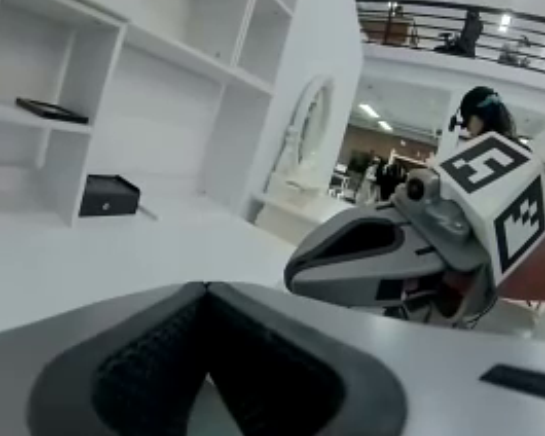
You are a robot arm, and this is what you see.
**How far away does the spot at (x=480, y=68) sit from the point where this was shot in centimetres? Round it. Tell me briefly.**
Close to 366 centimeters.

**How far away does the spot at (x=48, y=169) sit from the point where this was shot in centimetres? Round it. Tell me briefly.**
Close to 66 centimeters.

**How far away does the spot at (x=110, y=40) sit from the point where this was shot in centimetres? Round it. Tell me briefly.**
Close to 52 centimeters.

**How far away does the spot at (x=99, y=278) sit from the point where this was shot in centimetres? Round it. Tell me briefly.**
Close to 53 centimeters.

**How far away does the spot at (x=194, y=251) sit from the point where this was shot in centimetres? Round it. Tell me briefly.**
Close to 81 centimeters.

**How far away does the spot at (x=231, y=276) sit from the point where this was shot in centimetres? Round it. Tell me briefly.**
Close to 75 centimeters.

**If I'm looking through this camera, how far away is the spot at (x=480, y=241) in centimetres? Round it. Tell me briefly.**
Its depth is about 21 centimeters.

